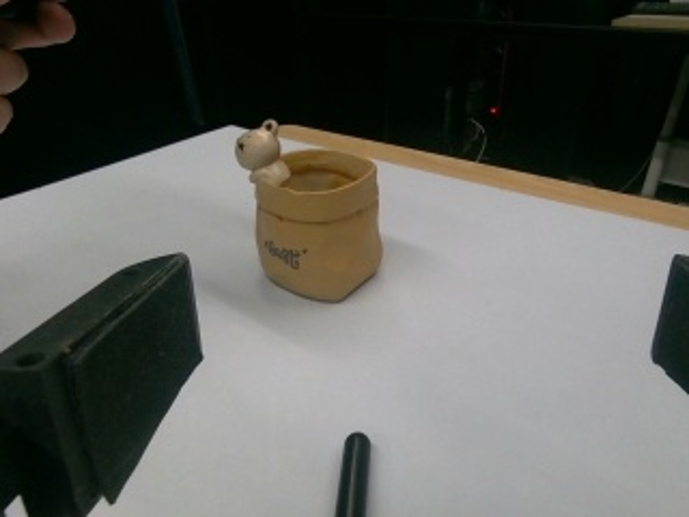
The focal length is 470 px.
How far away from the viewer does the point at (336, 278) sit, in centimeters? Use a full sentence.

Along the camera's viewing axis, the point at (336, 278) is 28.9 cm out.

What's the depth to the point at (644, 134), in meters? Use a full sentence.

The point at (644, 134) appears at a camera distance of 1.465 m.

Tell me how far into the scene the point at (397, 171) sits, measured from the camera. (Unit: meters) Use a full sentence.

The range from the camera to the point at (397, 171) is 0.483 m.

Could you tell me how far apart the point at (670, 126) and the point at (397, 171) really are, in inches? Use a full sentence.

The distance of the point at (670, 126) from the point at (397, 171) is about 50.6 in.

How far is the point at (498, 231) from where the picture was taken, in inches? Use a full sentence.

The point at (498, 231) is at a depth of 14.3 in.

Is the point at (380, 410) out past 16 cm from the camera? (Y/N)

Y

